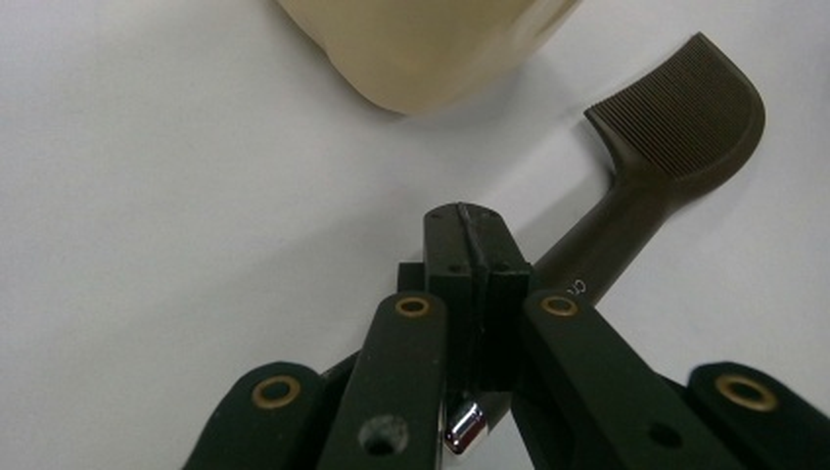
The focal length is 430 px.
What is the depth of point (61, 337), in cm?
8.6
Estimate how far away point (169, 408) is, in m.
0.09
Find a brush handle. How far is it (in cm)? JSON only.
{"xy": [580, 267], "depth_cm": 10.9}
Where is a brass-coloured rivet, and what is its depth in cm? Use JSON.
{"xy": [744, 392], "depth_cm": 5.6}
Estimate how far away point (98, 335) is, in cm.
8.8
